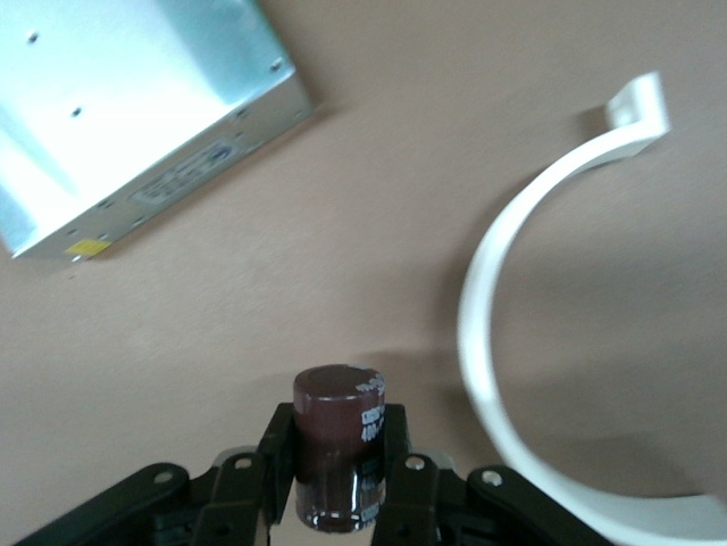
Input: Answer this for the image: the dark brown capacitor at (336, 422) closer to the camera than the point at (582, 279)? True or false?
Output: True
Input: Report the depth value at the point at (239, 485). (in centimetres) Just the number.
Output: 10.8
Input: what's the real distance the point at (575, 419) to the dark brown capacitor at (336, 422)
(in centimetres) Just the number.
Output: 11.8
